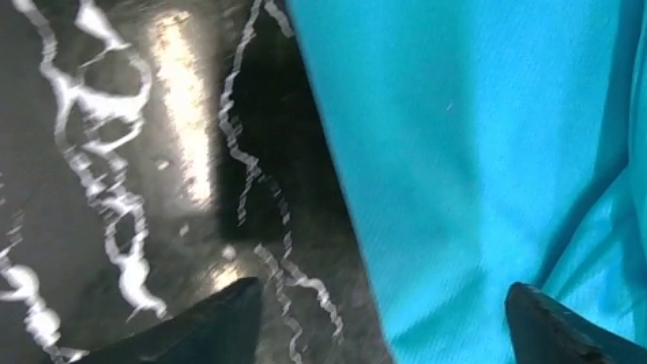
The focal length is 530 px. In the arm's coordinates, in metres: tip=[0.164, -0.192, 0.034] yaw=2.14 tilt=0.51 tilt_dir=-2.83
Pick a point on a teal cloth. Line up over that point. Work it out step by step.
Teal cloth: pixel (570, 92)
Spot straight below the gripper: (376, 266)
Error right in the picture ≈ 0.057 m
Error up in the picture ≈ 0.054 m
Picture right, in the arm's axes = (cos(yaw), sin(yaw)) = (cos(2.14), sin(2.14)) = (-0.539, 0.842)
Picture up, in the arm's axes = (-sin(yaw), cos(yaw)) = (-0.842, -0.539)
Move = error right · picture right + error up · picture up = 0.057 · (-0.539, 0.842) + 0.054 · (-0.842, -0.539) = (-0.076, 0.019) m
Goal = tip + move = (0.164, -0.192) + (-0.076, 0.019) = (0.088, -0.173) m
Length of the move = √((-0.076)² + 0.019²) = 0.078 m
Lined up before moving (within 0.02 m)? 0.078 ≥ 0.02, so no
